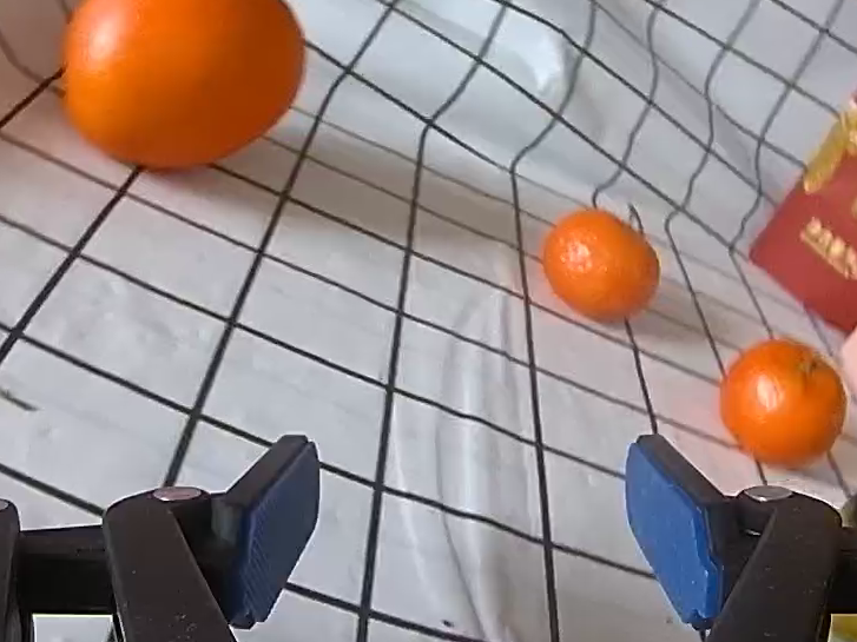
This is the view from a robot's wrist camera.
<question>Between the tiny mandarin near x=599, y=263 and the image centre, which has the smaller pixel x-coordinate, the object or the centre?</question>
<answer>the centre</answer>
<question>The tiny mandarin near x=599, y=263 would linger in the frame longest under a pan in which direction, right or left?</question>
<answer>right</answer>
